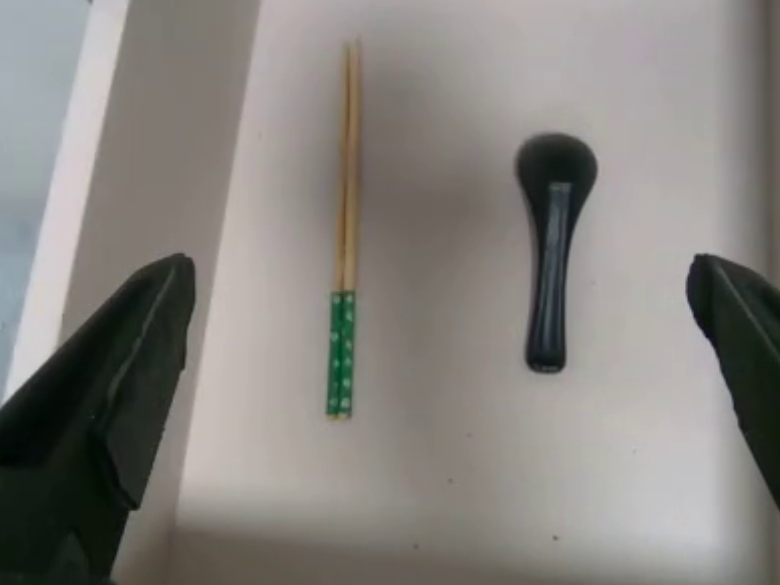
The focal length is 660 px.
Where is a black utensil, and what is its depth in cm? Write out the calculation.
Position in the image: (553, 157)
Edges: (556, 135), (556, 370)
Apparent size = 370 − 135 = 235 px
Real size ≈ 13.8 cm
Depth = focal length × real size ÷ apparent size = 660 × 13.8 ÷ 235 = 38.8 cm
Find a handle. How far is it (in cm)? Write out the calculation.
Position in the image: (545, 348)
Edges: (545, 371), (554, 184)
Apparent size = √((554 − 545)² + (371 − 184)²) = 187 px
Real size ≈ 10.8 cm
Depth = focal length × real size ÷ apparent size = 660 × 10.8 ÷ 187 = 38.1 cm
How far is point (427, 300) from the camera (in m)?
0.397
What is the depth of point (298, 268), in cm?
40.1
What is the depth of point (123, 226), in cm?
29.9
